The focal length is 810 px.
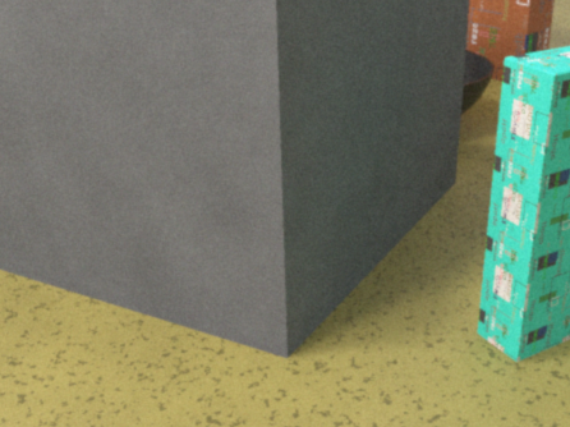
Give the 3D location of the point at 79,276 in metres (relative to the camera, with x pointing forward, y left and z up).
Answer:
(0.560, 0.137, -0.043)

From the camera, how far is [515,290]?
18.23 inches

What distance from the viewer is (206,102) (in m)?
0.446

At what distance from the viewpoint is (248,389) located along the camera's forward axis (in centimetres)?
46.6

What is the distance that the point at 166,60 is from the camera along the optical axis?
0.448 m

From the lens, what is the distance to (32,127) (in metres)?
0.524

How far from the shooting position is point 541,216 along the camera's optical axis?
43.6cm

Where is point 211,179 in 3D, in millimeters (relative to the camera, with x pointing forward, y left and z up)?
(465, 41, 19)

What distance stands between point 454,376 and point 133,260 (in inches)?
8.43

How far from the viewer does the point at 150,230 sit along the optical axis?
0.507 m

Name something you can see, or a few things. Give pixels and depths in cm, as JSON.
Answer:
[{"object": "box", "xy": [566, 189], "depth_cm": 43.8}]

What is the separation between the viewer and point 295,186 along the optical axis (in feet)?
1.493

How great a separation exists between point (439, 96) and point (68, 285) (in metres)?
0.310

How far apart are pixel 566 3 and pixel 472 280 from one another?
1.034 metres
